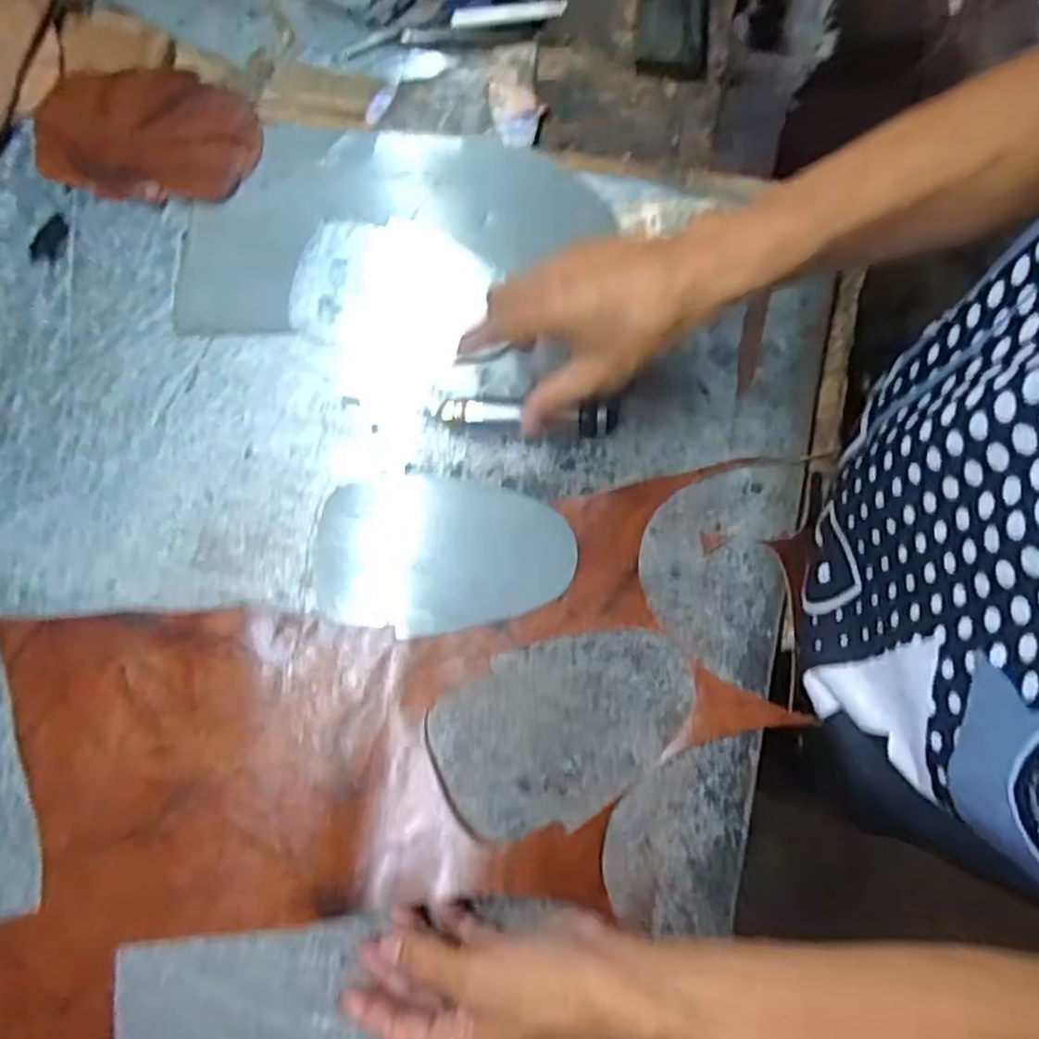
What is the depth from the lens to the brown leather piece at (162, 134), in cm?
53.6
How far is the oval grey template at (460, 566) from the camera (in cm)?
48.3
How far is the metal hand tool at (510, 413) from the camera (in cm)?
48.3
